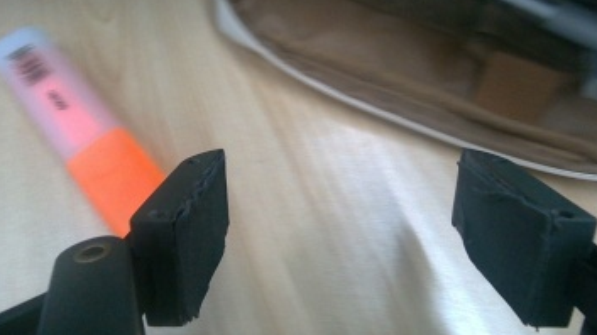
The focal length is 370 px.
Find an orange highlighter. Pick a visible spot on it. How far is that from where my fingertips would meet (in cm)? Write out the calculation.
Where the fingertips would meet: at (339, 173), depth ≈ 11.2 cm
Orange highlighter: at (115, 173), depth ≈ 12.9 cm
Forward = object depth − fingertip depth = 12.9 − 11.2 = 1.7 cm
Right of the fingertips ≈ -7.7 cm
Down from the fingertips ≈ 0.1 cm
Total distance = √(forward² + right² + down²) = √(1.7² + (-7.7)² + 0.1²) = 7.9 cm
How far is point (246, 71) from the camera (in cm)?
16.5
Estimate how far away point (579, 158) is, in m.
0.136
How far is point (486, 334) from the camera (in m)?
0.116
